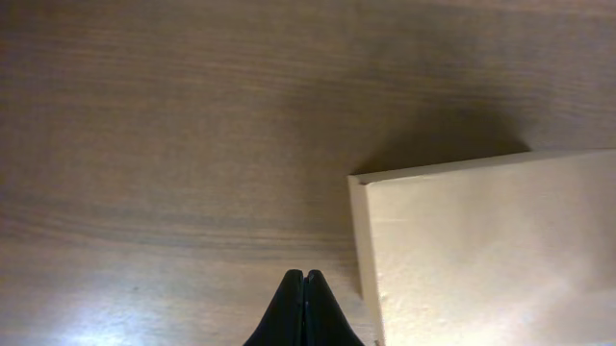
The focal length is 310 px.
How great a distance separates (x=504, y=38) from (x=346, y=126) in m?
0.185

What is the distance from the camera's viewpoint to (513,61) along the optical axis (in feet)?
1.034

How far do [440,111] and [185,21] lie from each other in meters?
0.276

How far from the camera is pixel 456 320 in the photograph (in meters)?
0.222

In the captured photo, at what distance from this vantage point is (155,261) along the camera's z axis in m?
0.323

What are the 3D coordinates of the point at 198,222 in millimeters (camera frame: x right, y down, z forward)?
(-114, 50, 322)

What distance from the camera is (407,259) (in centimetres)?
22.2

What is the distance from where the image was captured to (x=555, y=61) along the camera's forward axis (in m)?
0.315

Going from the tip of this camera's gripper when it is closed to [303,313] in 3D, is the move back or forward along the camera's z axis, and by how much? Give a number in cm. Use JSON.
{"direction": "back", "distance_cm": 2.6}

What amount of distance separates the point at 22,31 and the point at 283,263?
14.16 inches

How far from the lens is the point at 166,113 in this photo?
0.319 m

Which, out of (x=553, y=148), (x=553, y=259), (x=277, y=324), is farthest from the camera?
(x=553, y=148)

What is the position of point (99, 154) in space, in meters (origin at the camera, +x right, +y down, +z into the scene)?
(-0.217, -0.021, 0.321)

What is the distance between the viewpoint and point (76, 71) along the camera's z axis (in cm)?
31.9

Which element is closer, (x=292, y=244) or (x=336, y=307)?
(x=336, y=307)

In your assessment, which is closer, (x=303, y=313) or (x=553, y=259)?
(x=303, y=313)

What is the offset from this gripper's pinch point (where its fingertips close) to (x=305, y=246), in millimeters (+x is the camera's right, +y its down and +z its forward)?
(-2, 41, 227)

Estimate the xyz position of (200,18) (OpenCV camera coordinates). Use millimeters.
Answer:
(-110, -159, 317)

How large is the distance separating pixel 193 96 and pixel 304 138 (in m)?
0.121

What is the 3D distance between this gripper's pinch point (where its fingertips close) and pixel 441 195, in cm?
15.8

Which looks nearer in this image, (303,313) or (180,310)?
(303,313)

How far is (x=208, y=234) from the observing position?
322 mm

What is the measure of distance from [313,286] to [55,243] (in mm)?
365

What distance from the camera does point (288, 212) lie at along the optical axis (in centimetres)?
32.1

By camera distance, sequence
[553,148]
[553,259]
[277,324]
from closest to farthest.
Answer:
[277,324], [553,259], [553,148]

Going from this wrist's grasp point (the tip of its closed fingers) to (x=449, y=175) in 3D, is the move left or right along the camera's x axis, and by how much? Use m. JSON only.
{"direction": "right", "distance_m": 0.100}

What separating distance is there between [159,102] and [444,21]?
0.991ft
